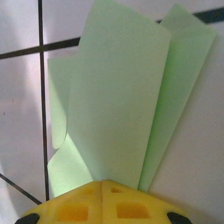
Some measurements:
Question: What is the direct line distance between the surface at (x=184, y=70) and the folded plane @ (x=118, y=92)?
Answer: Looks like 2.6 cm.

Question: Checking: how far is the surface at (x=106, y=121) from the surface at (x=221, y=182)?
Answer: approx 4.6 cm

Question: depth of the surface at (x=208, y=129)
Answer: About 6.5 cm.

Question: Determine the additional camera distance of the surface at (x=106, y=121) over the surface at (x=221, y=182).
Answer: Close to 2.4 cm.

